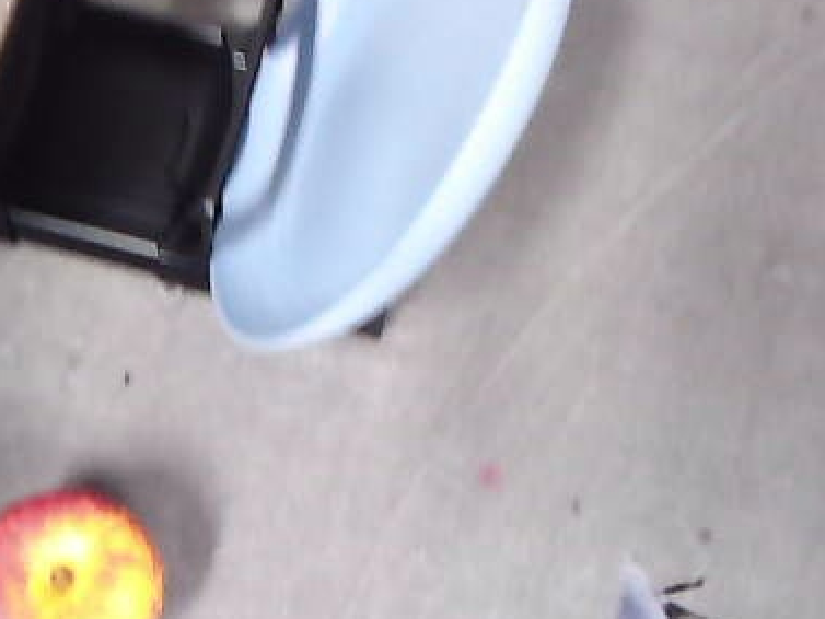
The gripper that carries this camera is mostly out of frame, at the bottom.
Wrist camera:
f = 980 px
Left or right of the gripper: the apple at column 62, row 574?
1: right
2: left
2

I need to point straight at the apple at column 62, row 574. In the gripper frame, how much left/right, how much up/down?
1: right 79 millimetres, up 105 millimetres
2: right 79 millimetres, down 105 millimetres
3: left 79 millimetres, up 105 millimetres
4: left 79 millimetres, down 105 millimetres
4

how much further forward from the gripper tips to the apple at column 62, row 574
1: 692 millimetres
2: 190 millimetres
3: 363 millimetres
2

